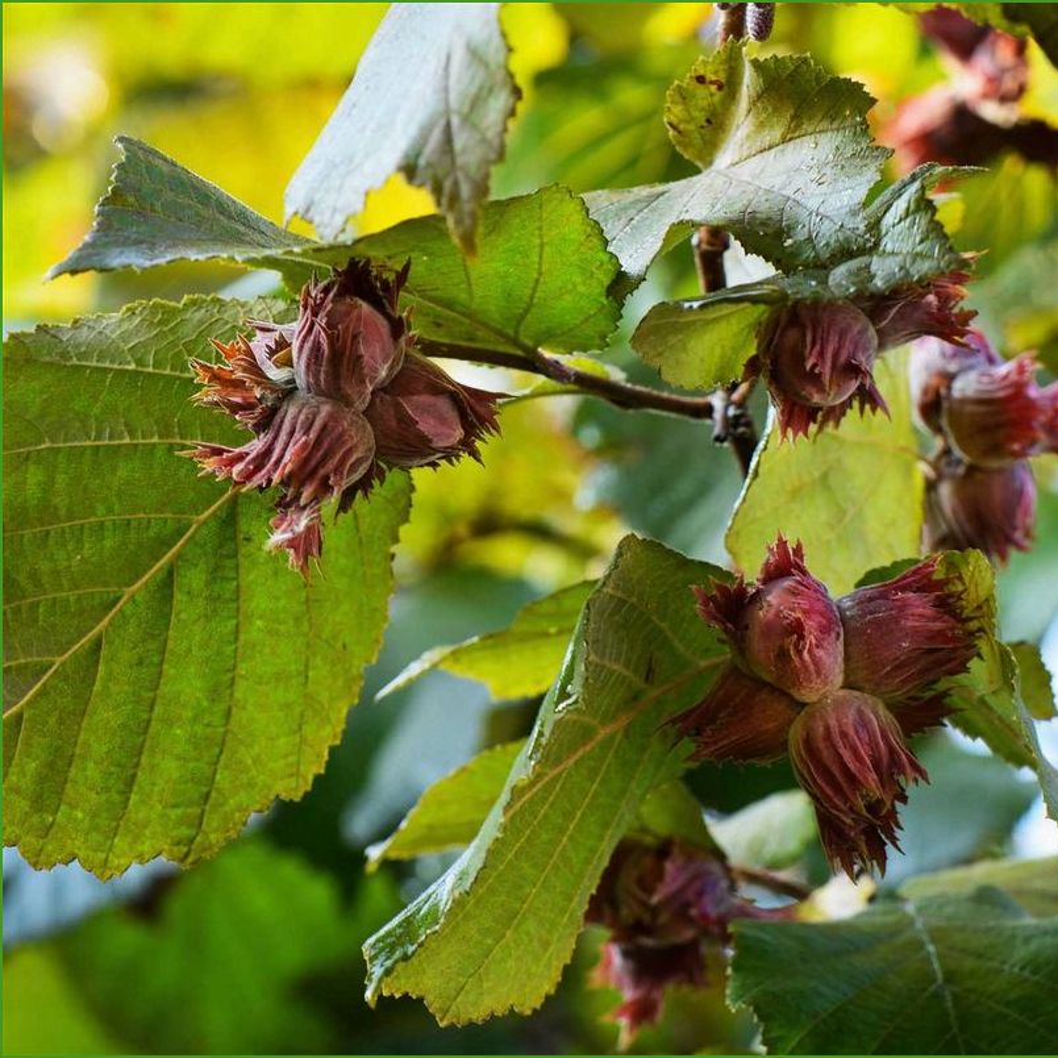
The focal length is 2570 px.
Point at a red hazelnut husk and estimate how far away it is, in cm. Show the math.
Pixel: (854, 777)
Edge pixels: (841, 691), (867, 869)
Size in the image = √((867 − 841)² + (869 − 691)²) = 180 px
True size ≈ 2.8 cm
Distance from the camera = focal length × true size ÷ size in the image = 2570 × 2.8 ÷ 180 = 40.0 cm
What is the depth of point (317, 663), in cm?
45.4
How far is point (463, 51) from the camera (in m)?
0.371
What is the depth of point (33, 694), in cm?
42.9
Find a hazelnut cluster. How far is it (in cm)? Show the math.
Pixel: (832, 687)
Edge pixels: (800, 545), (857, 874)
Size in the image = √((857 − 800)² + (874 − 545)²) = 334 px
True size ≈ 5.3 cm
Distance from the camera = focal length × true size ÷ size in the image = 2570 × 5.3 ÷ 334 = 40.8 cm
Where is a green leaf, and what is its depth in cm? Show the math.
Pixel: (442, 288)
Edge pixels: (95, 208), (613, 303)
Size in the image = √((613 − 95)² + (303 − 208)²) = 527 px
True size ≈ 8.4 cm
Distance from the camera = focal length × true size ÷ size in the image = 2570 × 8.4 ÷ 527 = 41.0 cm
